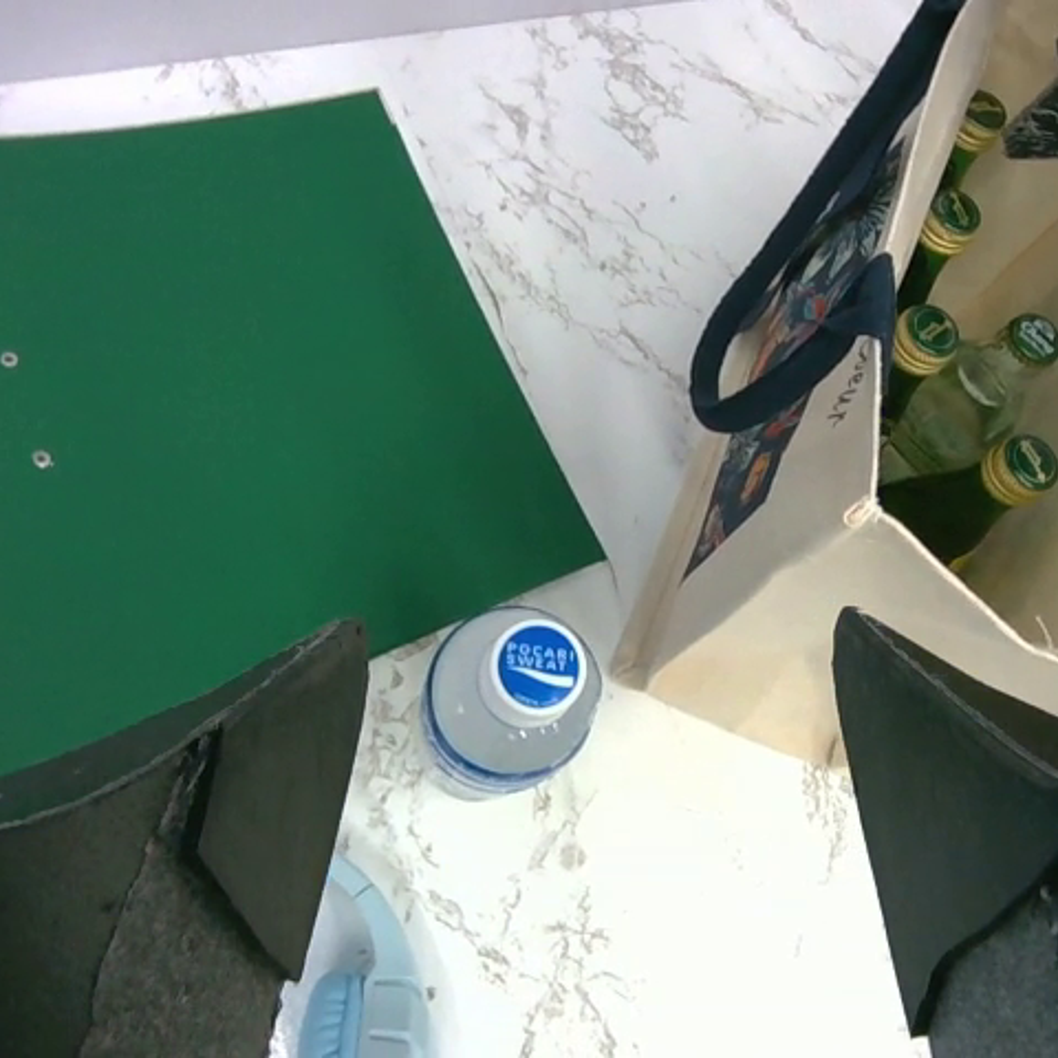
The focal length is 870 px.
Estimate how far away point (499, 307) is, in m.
0.536
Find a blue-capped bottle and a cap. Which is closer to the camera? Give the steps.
Blue-capped bottle: at (514, 677), depth: about 25.3 cm
Cap: at (1019, 468), depth: about 34.7 cm
Depths: 25.3 < 34.7
Answer: blue-capped bottle
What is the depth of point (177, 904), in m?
0.084
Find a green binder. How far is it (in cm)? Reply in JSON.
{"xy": [210, 417], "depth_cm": 40.8}
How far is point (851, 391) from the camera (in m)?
0.285
